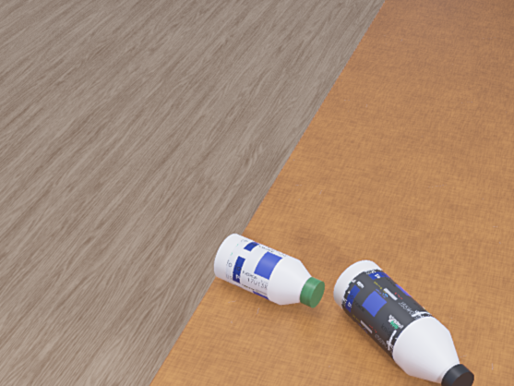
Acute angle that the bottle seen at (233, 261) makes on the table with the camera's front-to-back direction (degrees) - 58°
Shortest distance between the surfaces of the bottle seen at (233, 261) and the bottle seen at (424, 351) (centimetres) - 1.4 cm
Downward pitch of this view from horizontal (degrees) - 33°
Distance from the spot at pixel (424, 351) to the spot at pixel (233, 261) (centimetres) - 23.4 cm
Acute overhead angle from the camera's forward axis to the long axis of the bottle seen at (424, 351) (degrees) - 32°
